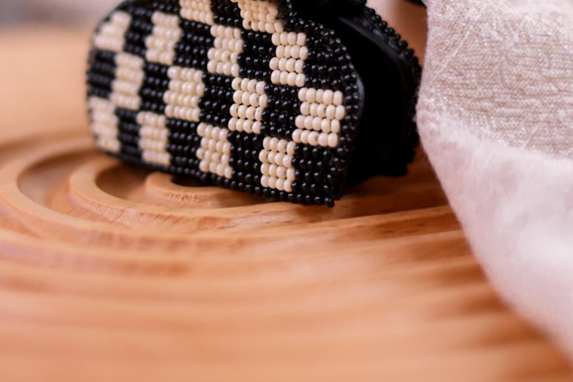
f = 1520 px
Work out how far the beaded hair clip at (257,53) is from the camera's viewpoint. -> about 28.1 cm
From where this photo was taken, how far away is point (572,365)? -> about 22.2 cm
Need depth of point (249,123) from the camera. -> about 28.0 cm
